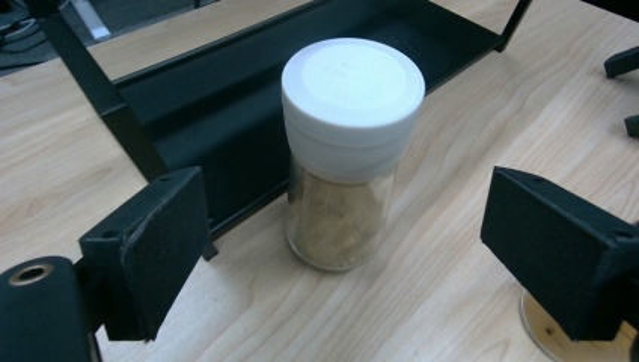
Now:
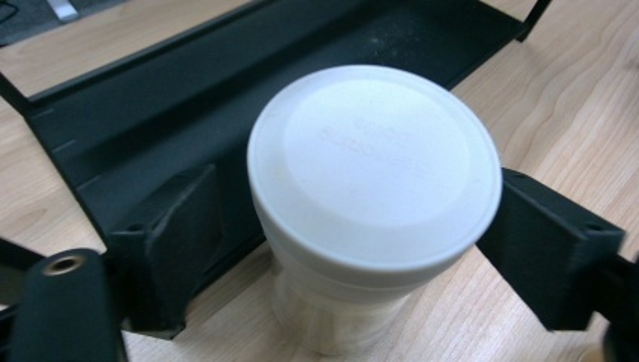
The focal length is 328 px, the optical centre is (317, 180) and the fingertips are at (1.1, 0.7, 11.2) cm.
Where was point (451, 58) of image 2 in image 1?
[437, 62]
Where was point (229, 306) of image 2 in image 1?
[253, 240]
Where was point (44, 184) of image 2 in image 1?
[109, 151]
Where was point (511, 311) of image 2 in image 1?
[475, 253]
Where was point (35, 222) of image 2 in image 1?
[103, 177]
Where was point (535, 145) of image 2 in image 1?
[506, 132]
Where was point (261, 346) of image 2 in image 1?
[277, 268]
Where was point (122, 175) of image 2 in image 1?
[172, 143]
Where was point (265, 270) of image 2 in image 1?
[281, 215]
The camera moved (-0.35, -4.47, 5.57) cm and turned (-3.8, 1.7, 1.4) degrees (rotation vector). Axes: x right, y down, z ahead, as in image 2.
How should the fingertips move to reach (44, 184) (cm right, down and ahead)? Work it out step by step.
Match in image 1: (109, 151)
Lens distortion: small
Corrected for the turn = (109, 151) rotated by (3.8, -1.7, -1.4) degrees = (92, 133)
Parallax in y = 133 - 184 = -51 px
Pixels from centre = 133 - 180 = -47 px
Depth = (focal length * move down - pixels from centre * move ahead) / parallax = (328 * (-4.47) - (-47) * 5.57) / (-51) = (-1466.16 - (-261.79)) / (-51) = -1204.37 / (-51) = 23.6 cm
Right of the camera ≈ -19.9 cm
Down from the camera ≈ 0.3 cm
From the fingertips = (right, down, depth) - fingertips = (-19.9, 0.3, 23.6) - (1.1, 0.7, 11.2) = (-21.0, -0.4, 12.4) cm
Would closing now pinch that exact spot? no
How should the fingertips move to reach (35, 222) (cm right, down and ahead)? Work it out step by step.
Match in image 1: (103, 177)
Lens distortion: small
Corrected for the turn = (103, 177) rotated by (3.8, -1.7, -1.4) degrees = (88, 160)
Parallax in y = 160 - 222 = -62 px
Pixels from centre = 160 - 180 = -20 px
Depth = (focal length * move down - pixels from centre * move ahead) / parallax = (328 * (-4.47) - (-20) * 5.57) / (-62) = (-1466.16 - (-111.4)) / (-62) = -1354.76 / (-62) = 21.9 cm
Right of the camera ≈ -19.1 cm
Down from the camera ≈ 2.8 cm
From the fingertips = (right, down, depth) - fingertips = (-19.1, 2.8, 21.9) - (1.1, 0.7, 11.2) = (-20.2, 2.1, 10.7) cm
Would closing now pinch that exact spot? no
